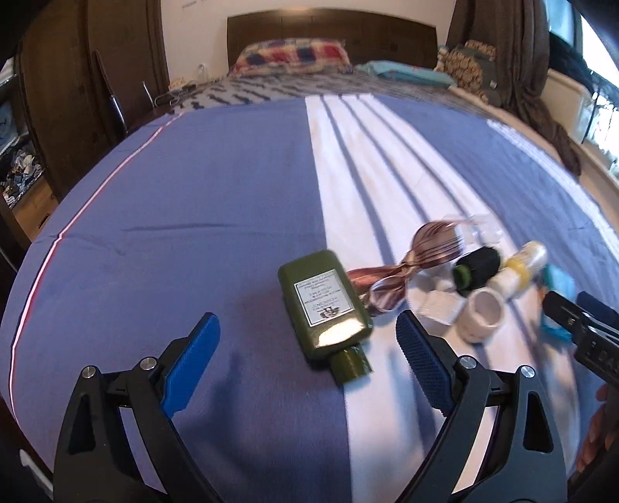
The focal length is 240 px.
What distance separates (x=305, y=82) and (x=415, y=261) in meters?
0.993

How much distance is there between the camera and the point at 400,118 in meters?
0.437

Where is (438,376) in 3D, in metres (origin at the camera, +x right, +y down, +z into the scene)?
(0.045, 0.044, 0.066)

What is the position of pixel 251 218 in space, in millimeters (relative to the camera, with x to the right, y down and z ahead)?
(-56, -30, 220)

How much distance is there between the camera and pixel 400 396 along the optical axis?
0.370ft

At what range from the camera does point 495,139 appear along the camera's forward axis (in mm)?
446

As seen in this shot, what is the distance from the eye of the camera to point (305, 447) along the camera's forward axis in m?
0.096

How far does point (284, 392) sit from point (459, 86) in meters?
1.814

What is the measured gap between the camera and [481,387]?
0.169 ft

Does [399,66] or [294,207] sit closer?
[294,207]

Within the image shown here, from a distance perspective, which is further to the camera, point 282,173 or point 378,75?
point 378,75

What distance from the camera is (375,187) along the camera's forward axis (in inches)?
9.97

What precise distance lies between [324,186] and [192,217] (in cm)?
14.6

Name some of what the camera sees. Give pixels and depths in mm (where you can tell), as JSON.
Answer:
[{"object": "brown ribbon", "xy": [391, 275], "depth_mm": 155}, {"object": "yellow bottle", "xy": [522, 267]}, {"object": "wooden wardrobe", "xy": [77, 77]}, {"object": "green bottle", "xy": [325, 306], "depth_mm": 130}, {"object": "black roller", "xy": [476, 267], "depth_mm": 147}]

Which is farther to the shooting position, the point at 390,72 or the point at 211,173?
the point at 390,72

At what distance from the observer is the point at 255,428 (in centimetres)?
10.3

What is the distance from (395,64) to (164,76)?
1.664 m

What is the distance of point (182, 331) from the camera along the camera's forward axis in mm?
143
